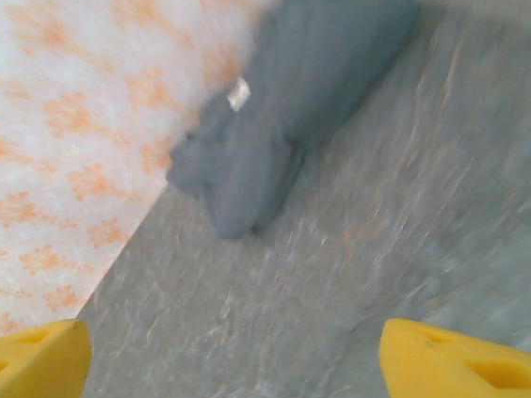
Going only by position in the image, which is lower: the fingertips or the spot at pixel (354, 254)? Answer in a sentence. The fingertips are lower in the image.
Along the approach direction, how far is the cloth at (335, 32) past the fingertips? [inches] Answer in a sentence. Looking down the gripper's axis, the fingertips are behind the cloth at (335, 32) by 10.7 in.
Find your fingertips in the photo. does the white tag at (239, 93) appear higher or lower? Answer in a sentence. In the photo, the white tag at (239, 93) appears higher than the fingertips.
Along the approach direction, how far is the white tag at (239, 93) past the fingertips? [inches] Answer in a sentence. Looking down the gripper's axis, the fingertips are behind the white tag at (239, 93) by 13.2 in.
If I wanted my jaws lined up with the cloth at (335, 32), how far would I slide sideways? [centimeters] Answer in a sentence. Centering the tool tip on the cloth at (335, 32) calls for a sideways translation of 8.6 cm to the right.
